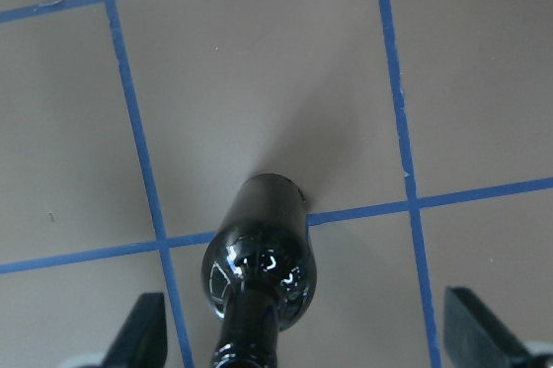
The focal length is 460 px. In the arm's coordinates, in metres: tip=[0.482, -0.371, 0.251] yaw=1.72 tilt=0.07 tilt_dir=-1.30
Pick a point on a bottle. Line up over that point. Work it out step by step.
Bottle: at (258, 264)
Where the gripper would land: (302, 165)
Gap right in the picture: about -0.025 m
Gap up in the picture: about -0.023 m
Picture right, in the arm's axes = (cos(yaw), sin(yaw)) = (cos(1.72), sin(1.72)) = (-0.149, 0.989)
Picture up, in the arm's axes = (-sin(yaw), cos(yaw)) = (-0.989, -0.149)
Move = gap right * picture right + gap up * picture up = -0.025 * (-0.149, 0.989) + (-0.023) * (-0.989, -0.149) = (0.026, -0.021) m
Target = tip + move = (0.482, -0.371) + (0.026, -0.021) = (0.508, -0.392) m
Length of the move = sqrt(0.026^2 + (-0.021)^2) = 0.033 m
Already lined up (within 0.02 m)? 0.033 >= 0.02, so no
